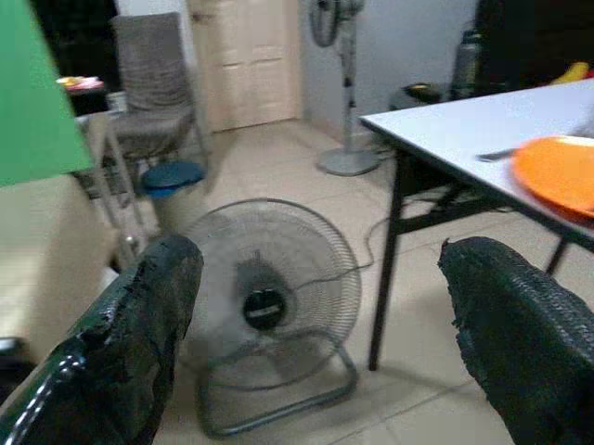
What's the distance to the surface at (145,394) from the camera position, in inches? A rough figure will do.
3 in
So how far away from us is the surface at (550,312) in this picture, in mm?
65 mm
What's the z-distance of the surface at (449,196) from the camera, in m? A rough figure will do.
0.75 m
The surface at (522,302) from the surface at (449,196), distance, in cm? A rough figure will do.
74 cm
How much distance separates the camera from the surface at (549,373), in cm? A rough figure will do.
6 cm
